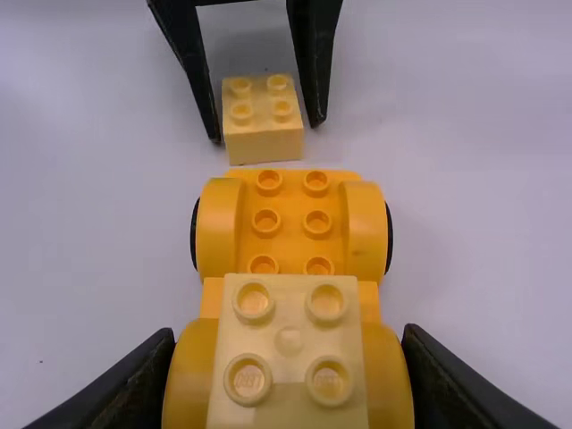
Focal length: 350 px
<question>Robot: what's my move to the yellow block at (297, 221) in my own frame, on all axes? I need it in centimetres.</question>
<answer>right 0, up 2, forward 3</answer>
